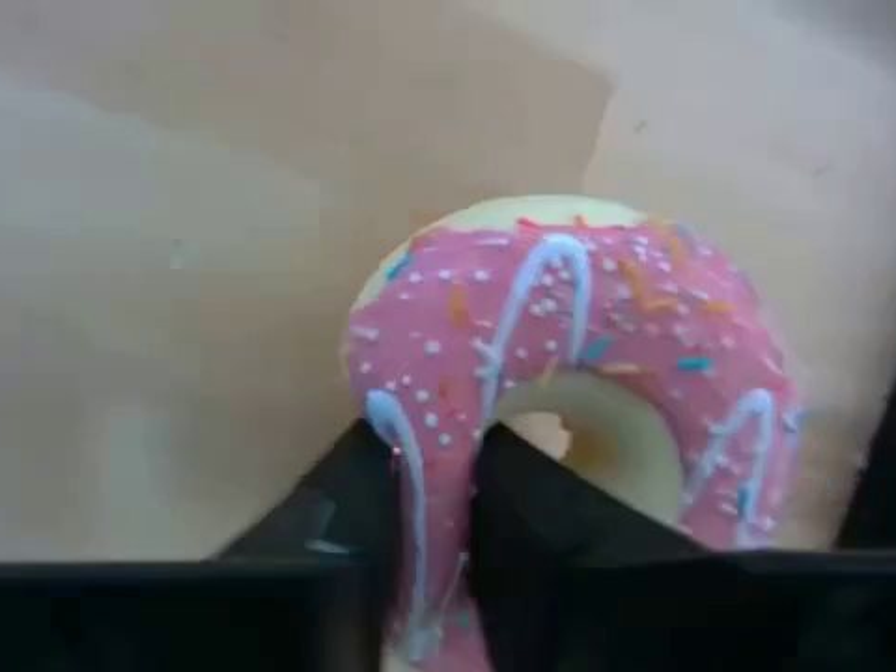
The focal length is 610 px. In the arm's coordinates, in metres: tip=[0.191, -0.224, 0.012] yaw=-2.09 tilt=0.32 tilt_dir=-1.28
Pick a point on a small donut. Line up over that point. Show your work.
Small donut: pixel (555, 305)
Where the gripper would land: (403, 406)
Offset right in the picture ≈ 0.010 m
Offset up in the picture ≈ 0.025 m
Picture right, in the arm's axes = (cos(yaw), sin(yaw)) = (cos(-2.09), sin(-2.09)) = (-0.496, -0.868)
Picture up, in the arm's axes = (-sin(yaw), cos(yaw)) = (0.868, -0.496)
Move = offset right * picture right + offset up * picture up = 0.010 * (-0.496, -0.868) + 0.025 * (0.868, -0.496) = (0.017, -0.021) m
Goal = tip + move = (0.191, -0.224) + (0.017, -0.021) = (0.208, -0.245) m
Distance to move = sqrt(0.017^2 + (-0.021)^2) = 0.027 m
Already lined up (within 0.02 m)? 0.027 >= 0.02, so no
